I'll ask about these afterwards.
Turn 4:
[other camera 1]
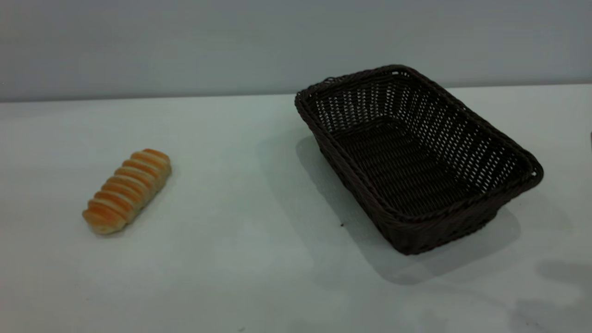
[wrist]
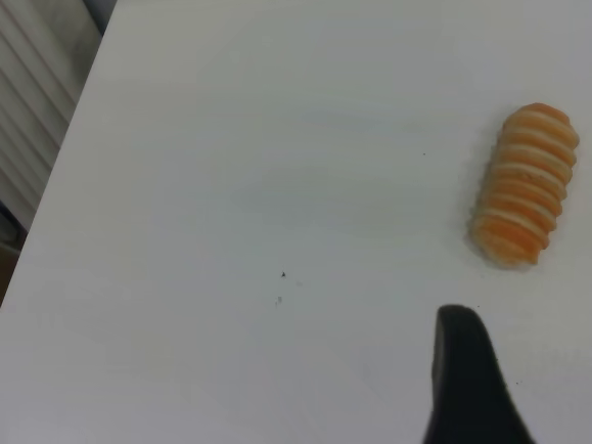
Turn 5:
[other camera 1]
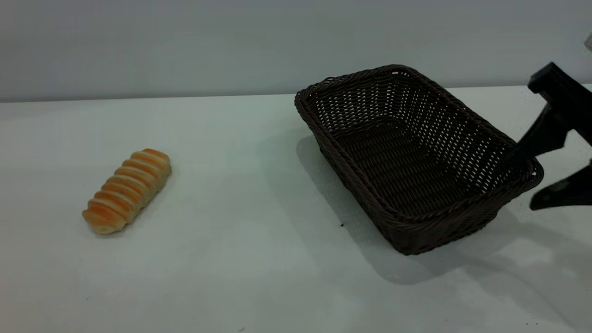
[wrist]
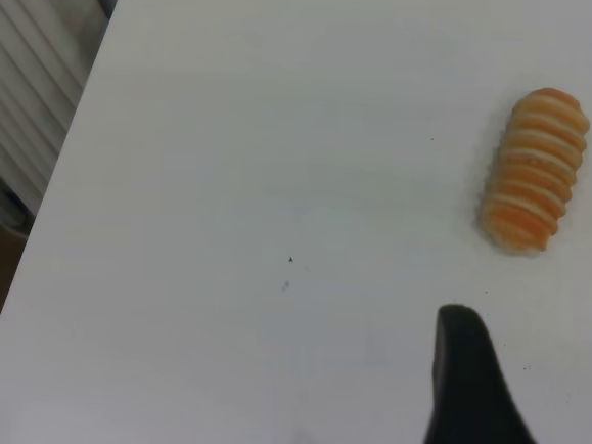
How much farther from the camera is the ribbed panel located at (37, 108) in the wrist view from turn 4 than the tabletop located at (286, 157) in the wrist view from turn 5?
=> 7.4 inches.
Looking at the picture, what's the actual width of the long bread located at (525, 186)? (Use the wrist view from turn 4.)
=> 2.5 inches.
